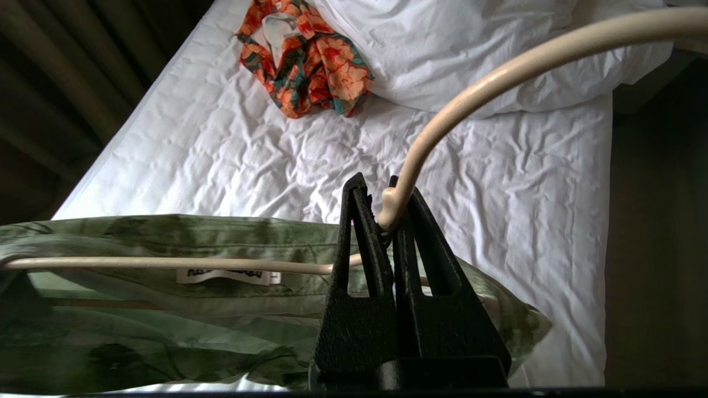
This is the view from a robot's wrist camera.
- Depth to the orange-and-green patterned garment seen at column 304, row 61, please. [cm] Format: JSON
- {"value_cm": 83.4}
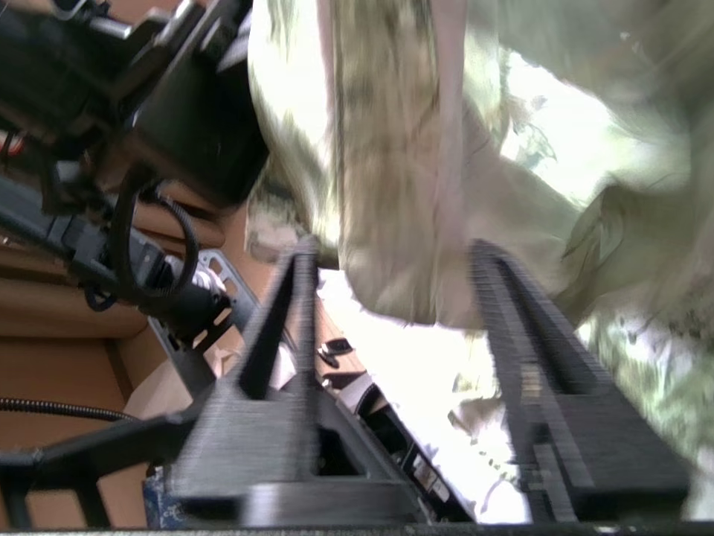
- Depth to point column 365, row 65, please. [cm] Format: JSON
- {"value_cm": 13.6}
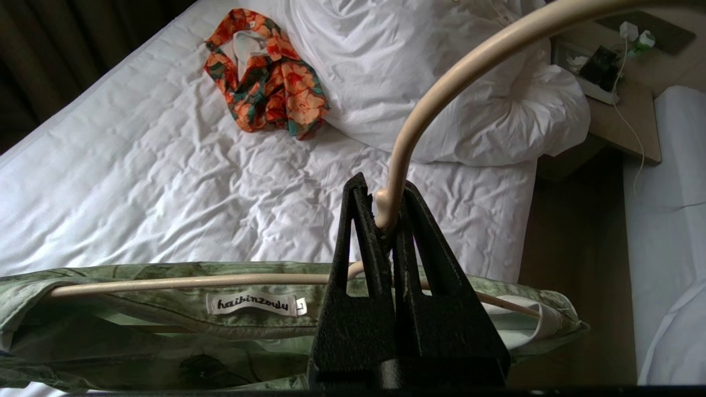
- Depth to point column 315, row 170, please. [cm] Format: JSON
- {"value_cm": 89.7}
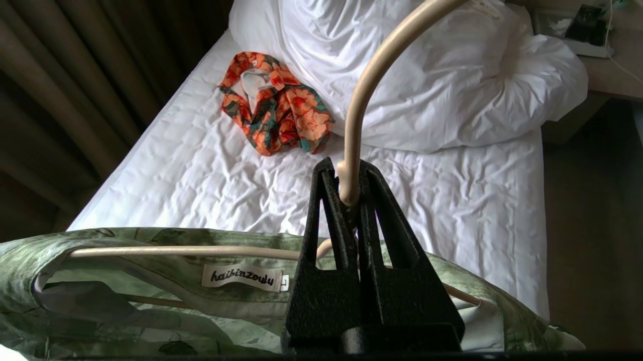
- Depth to point column 40, row 154, please. [cm] Format: JSON
- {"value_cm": 140.5}
